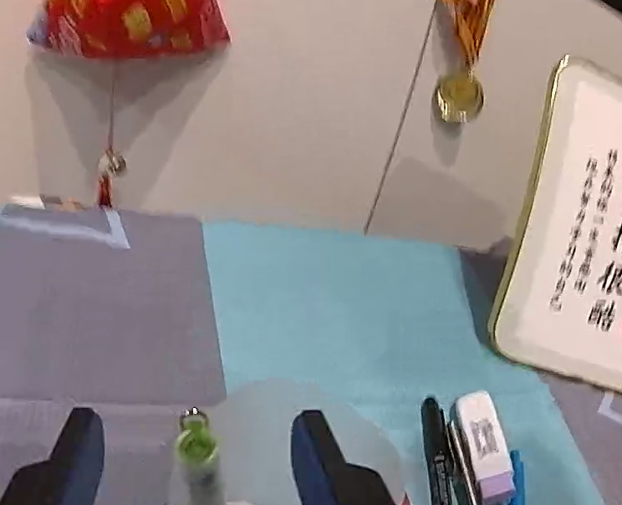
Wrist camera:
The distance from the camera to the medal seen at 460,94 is 608 mm.
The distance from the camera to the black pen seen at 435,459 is 277 mm.
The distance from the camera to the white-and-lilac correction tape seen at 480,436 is 286 mm.
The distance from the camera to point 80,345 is 278 mm.
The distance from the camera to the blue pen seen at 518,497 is 267 mm.
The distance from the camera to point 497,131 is 664 mm.
